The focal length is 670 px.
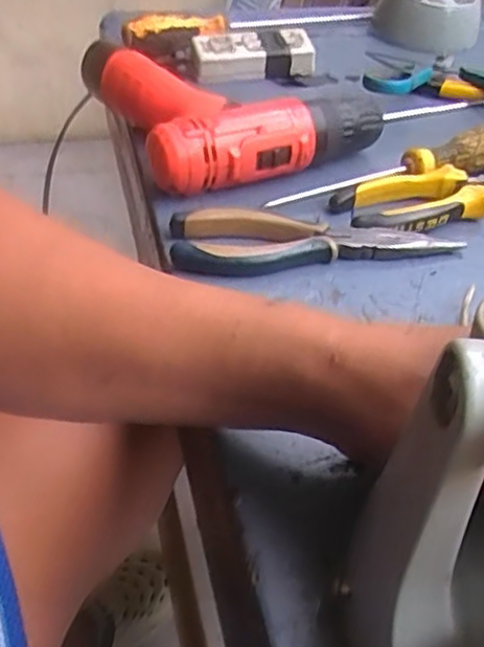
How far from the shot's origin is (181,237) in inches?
17.85

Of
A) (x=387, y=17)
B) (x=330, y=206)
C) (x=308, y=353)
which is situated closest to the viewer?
(x=308, y=353)

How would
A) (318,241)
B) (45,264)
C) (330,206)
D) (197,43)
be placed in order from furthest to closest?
(197,43) > (330,206) > (318,241) > (45,264)

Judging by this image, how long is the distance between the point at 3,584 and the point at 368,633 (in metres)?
0.242

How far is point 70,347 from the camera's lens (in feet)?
0.940

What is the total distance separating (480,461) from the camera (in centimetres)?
17.0

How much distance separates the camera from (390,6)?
74.6cm

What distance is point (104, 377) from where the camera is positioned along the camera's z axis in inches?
11.39

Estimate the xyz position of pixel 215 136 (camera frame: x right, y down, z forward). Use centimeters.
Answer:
(-1.8, -12.5, 47.0)

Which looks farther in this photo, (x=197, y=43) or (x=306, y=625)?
(x=197, y=43)

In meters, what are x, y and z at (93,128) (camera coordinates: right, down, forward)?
(-0.396, -0.513, 1.850)

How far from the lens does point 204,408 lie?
0.947 ft

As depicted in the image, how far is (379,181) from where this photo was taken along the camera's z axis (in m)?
0.494

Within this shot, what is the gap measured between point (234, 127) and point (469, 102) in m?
0.251

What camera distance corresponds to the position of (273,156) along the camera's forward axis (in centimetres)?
49.0

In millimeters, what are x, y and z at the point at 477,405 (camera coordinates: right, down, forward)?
(57, 20, 163)

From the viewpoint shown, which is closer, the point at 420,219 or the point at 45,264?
the point at 45,264

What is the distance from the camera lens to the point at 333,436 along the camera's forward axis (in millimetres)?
280

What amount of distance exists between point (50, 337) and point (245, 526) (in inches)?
4.65

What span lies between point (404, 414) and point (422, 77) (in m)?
0.470

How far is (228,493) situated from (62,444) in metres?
0.179

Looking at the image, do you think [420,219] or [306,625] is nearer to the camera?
[306,625]

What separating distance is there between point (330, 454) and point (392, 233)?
185mm
